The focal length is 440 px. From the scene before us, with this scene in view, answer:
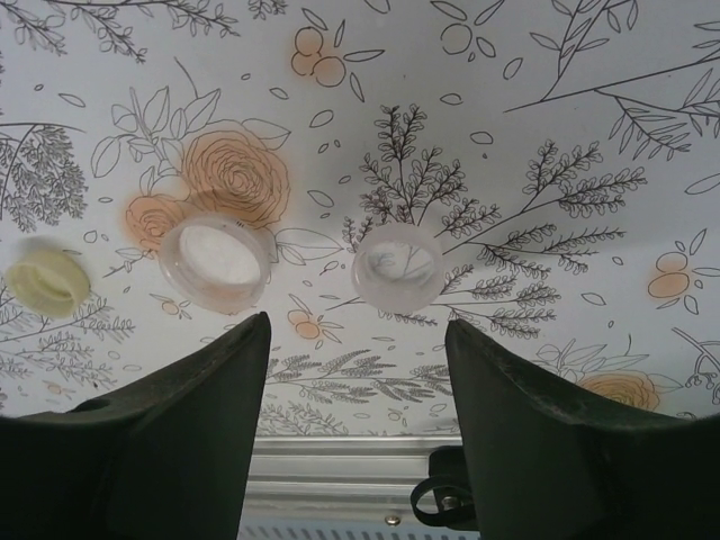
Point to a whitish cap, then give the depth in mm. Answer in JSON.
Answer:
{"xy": [396, 269], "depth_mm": 168}

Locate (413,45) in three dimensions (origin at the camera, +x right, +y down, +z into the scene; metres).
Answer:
(0.014, -0.062, 0.123)

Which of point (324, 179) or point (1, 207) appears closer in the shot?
point (324, 179)

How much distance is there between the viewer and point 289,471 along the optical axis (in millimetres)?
271

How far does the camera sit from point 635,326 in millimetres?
168

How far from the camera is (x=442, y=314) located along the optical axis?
178 millimetres

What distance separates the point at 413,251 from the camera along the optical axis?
0.162 meters

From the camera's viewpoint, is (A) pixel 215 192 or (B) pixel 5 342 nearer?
(A) pixel 215 192

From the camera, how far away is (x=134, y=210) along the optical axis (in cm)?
17.0

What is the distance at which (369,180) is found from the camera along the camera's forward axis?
0.149m

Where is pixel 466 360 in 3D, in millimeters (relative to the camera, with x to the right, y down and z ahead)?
(28, 25, 121)

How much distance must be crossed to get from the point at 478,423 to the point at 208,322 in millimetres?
137

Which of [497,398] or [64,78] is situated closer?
[497,398]

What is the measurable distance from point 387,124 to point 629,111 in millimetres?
69

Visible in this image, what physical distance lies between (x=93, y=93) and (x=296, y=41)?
7.3 cm

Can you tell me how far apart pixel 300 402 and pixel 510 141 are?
16.0 centimetres

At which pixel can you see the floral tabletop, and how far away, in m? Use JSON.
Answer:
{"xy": [561, 113], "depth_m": 0.127}

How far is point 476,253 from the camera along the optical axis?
0.159 meters

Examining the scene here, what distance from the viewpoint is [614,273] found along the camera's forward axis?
0.156 metres
